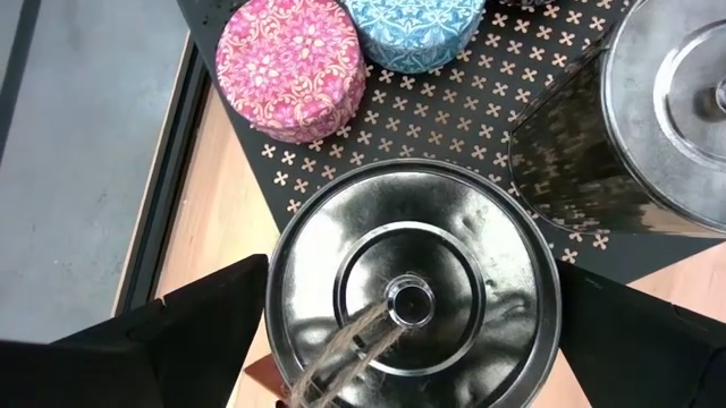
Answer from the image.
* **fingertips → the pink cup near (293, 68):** 10 centimetres.
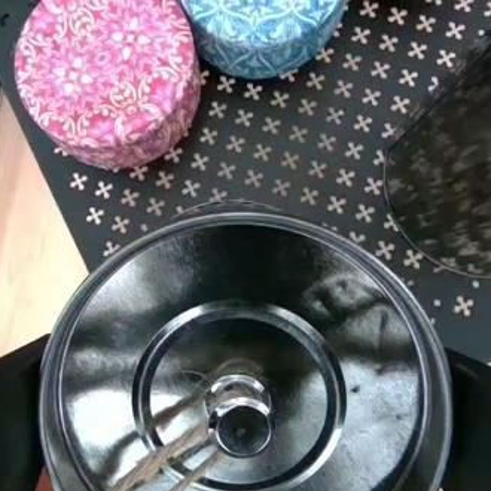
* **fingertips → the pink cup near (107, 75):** 10 centimetres.
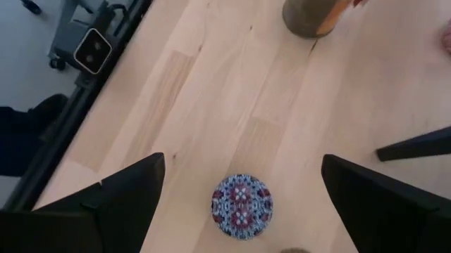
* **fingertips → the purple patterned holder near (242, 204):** 13 centimetres.
